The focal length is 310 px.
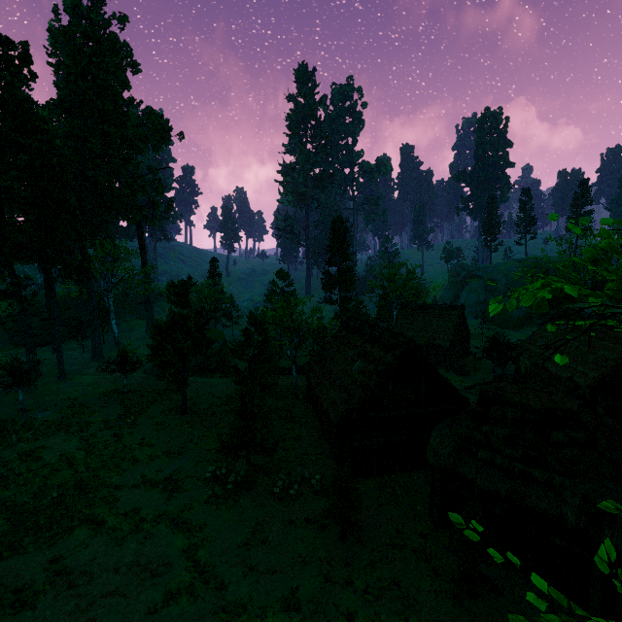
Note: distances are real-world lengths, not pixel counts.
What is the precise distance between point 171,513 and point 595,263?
19301mm

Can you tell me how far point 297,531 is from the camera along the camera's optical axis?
583 inches

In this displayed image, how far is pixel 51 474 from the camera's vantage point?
18.2 m

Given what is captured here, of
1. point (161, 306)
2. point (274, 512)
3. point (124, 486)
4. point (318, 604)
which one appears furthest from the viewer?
point (161, 306)

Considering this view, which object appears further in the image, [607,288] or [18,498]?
[18,498]

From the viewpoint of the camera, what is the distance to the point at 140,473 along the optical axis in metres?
19.1

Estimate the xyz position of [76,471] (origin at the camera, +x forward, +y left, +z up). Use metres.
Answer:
(18.91, 14.27, -9.78)

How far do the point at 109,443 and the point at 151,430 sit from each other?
2.68 m

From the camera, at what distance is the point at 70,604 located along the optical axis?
37.4 ft

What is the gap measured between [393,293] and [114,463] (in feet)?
138

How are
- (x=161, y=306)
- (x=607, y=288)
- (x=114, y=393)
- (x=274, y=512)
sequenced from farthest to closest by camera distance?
1. (x=161, y=306)
2. (x=114, y=393)
3. (x=274, y=512)
4. (x=607, y=288)

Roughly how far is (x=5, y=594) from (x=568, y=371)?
36097mm

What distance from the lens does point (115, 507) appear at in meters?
16.2

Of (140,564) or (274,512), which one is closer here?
(140,564)

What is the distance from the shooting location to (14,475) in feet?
57.9

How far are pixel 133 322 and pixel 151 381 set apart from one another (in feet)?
112

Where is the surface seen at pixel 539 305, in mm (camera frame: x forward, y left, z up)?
(5305, -3904, 91)

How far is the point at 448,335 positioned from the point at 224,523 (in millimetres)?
33081

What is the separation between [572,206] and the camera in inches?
2625

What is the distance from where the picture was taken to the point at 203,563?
13.2 meters

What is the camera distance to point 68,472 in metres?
18.7

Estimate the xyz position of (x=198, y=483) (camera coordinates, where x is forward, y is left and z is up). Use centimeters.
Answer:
(1811, 654, -1005)

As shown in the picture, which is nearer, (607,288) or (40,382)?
(607,288)
